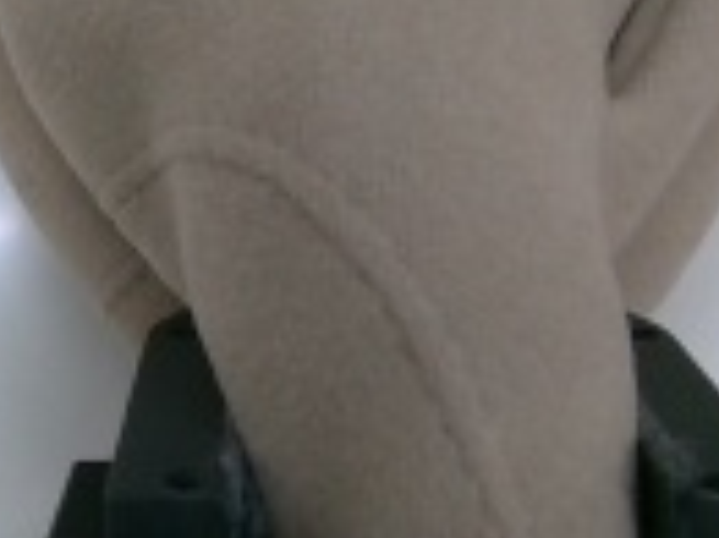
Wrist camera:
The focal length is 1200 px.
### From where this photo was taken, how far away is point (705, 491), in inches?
About 3.1 in from the camera.

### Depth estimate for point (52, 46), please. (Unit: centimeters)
Roughly 10.7 cm from the viewpoint.

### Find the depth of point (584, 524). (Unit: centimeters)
That's 8.0 cm.

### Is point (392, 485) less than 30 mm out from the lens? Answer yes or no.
no

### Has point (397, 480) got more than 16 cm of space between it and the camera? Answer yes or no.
no

